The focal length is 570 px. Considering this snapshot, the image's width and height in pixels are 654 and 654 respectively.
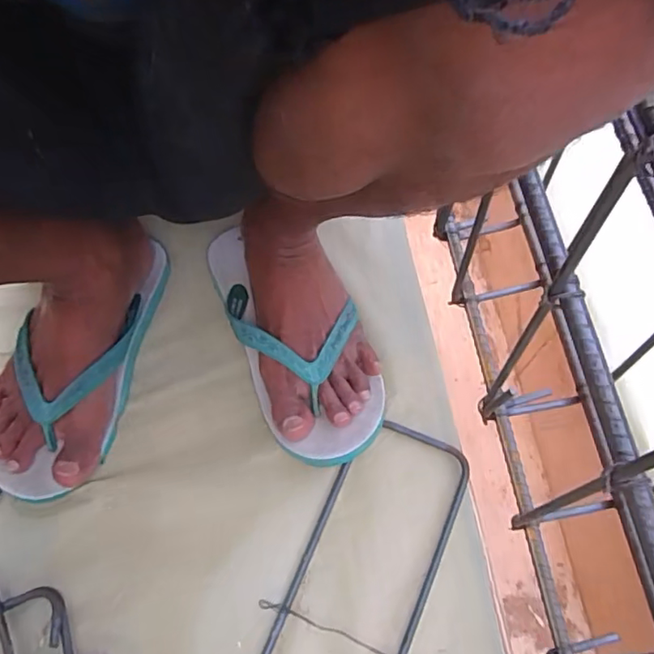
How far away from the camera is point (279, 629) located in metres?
0.416

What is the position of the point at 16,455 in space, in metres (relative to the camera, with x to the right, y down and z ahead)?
(-0.258, 0.111, 0.465)

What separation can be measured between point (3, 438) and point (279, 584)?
0.857ft

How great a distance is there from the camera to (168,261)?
58.5 centimetres

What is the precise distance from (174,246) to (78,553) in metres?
0.302

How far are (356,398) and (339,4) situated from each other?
36.1cm

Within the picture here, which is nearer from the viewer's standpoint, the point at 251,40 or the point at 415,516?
the point at 251,40

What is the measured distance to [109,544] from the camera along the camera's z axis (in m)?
0.444

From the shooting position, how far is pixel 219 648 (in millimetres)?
408

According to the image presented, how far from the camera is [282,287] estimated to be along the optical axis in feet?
1.614

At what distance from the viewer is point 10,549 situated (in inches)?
17.76

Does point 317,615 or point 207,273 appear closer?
point 317,615

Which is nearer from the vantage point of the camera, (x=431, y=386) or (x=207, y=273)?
(x=431, y=386)

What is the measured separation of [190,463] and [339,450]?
13.4 cm

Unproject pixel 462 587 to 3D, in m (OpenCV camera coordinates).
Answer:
(0.108, 0.212, 0.433)

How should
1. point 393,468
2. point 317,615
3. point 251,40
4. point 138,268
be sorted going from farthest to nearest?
point 138,268 → point 393,468 → point 317,615 → point 251,40

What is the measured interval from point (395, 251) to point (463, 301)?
103 millimetres

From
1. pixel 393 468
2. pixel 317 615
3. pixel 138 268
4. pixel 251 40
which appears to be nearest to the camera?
pixel 251 40

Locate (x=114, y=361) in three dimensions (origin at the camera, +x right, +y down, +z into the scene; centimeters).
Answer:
(-18.4, 3.5, 49.8)

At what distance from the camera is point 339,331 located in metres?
0.505

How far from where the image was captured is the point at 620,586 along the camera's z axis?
539 mm

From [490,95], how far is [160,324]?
462mm

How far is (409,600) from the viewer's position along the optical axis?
0.423m
